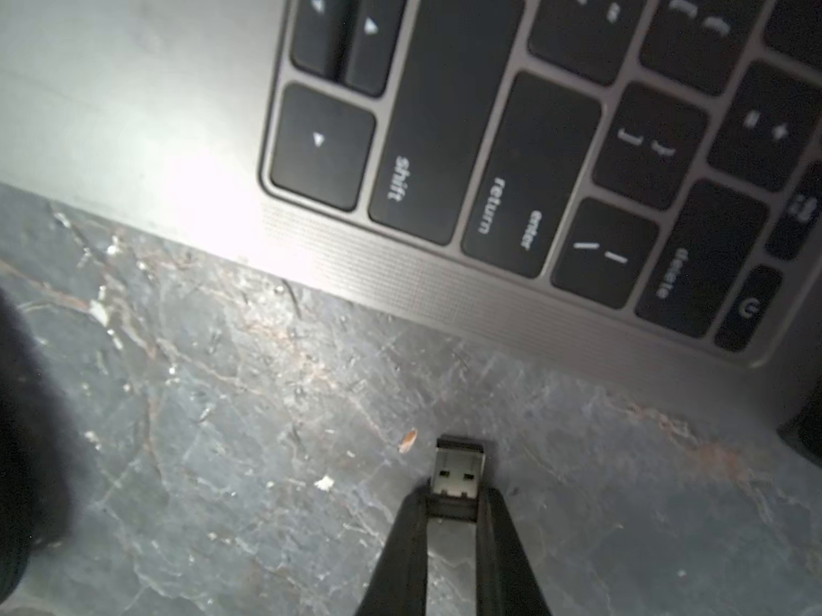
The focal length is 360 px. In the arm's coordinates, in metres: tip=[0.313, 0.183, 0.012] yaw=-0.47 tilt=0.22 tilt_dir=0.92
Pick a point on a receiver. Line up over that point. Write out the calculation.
Receiver: at (459, 474)
Spot straight below the gripper: (452, 523)
Gap right in the picture ≈ 0.002 m
Gap up in the picture ≈ 0.013 m
Picture right, in the arm's axes = (cos(yaw), sin(yaw)) = (cos(-0.47), sin(-0.47)) = (0.892, -0.453)
Picture up, in the arm's axes = (-sin(yaw), cos(yaw)) = (0.453, 0.892)
Move = gap right · picture right + gap up · picture up = 0.002 · (0.892, -0.453) + 0.013 · (0.453, 0.892) = (0.008, 0.011) m
Goal = tip + move = (0.313, 0.183) + (0.008, 0.011) = (0.321, 0.194) m
Length of the move = √(0.008² + 0.011²) = 0.014 m
Lined up to begin with (within 0.02 m)? 0.014 < 0.02, so yes
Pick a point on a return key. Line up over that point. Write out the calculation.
Return key: at (507, 186)
Spot straight below the gripper: (452, 523)
Gap right in the picture ≈ 0.010 m
Gap up in the picture ≈ 0.078 m
Picture right, in the arm's axes = (cos(yaw), sin(yaw)) = (cos(-0.47), sin(-0.47)) = (0.892, -0.453)
Picture up, in the arm's axes = (-sin(yaw), cos(yaw)) = (0.453, 0.892)
Move = gap right · picture right + gap up · picture up = 0.010 · (0.892, -0.453) + 0.078 · (0.453, 0.892) = (0.044, 0.065) m
Goal = tip + move = (0.313, 0.183) + (0.044, 0.065) = (0.357, 0.248) m
Length of the move = √(0.044² + 0.065²) = 0.078 m
Lined up to begin with (within 0.02 m)? 0.078 ≥ 0.02, so no
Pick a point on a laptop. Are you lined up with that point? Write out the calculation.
Laptop: at (106, 113)
Spot straight below the gripper: (452, 523)
Gap right in the picture ≈ -0.067 m
Gap up in the picture ≈ 0.090 m
Picture right, in the arm's axes = (cos(yaw), sin(yaw)) = (cos(-0.47), sin(-0.47)) = (0.892, -0.453)
Picture up, in the arm's axes = (-sin(yaw), cos(yaw)) = (0.453, 0.892)
Move = gap right · picture right + gap up · picture up = -0.067 · (0.892, -0.453) + 0.090 · (0.453, 0.892) = (-0.019, 0.111) m
Goal = tip + move = (0.313, 0.183) + (-0.019, 0.111) = (0.294, 0.294) m
Length of the move = √((-0.019)² + 0.111²) = 0.113 m
Lined up (within 0.02 m)? 0.113 ≥ 0.02, so no
